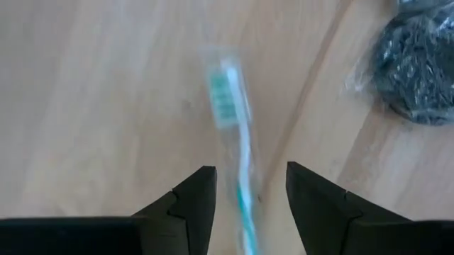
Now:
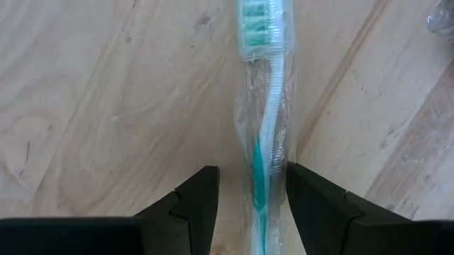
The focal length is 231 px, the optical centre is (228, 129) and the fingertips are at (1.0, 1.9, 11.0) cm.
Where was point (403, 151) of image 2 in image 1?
[346, 176]
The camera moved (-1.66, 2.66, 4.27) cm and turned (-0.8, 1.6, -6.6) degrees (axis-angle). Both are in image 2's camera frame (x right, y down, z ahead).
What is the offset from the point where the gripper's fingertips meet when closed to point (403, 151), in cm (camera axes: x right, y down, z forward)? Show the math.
Match in image 1: (346, 176)
Lens distortion: small
With the camera's turn undone = (346, 176) rotated by (0.8, -1.6, 6.6) degrees = (332, 185)
Shift in x = 332 - 403 = -71 px
Pixels from centre = 332 - 228 = 104 px
Depth = (focal length * move right - pixels from centre * move ahead) / shift = (231 * (-1.66) - 104 * 4.27) / (-71) = (-383.46 - 444.08) / (-71) = -827.54 / (-71) = 11.7 cm
Right of the camera = (x - centre x) * depth / focal length = (403 - 228) * 11.7 / 231 = 8.9 cm
Down from the camera = (y - centre y) * depth / focal length = (151 - 129) * 11.7 / 231 = 1.1 cm
From the fingertips = (right, down, depth) - fingertips = (8.9, 1.1, 11.7) - (1.0, 1.9, 11.0) = (7.9, -0.8, 0.7) cm
Between the fingers? no
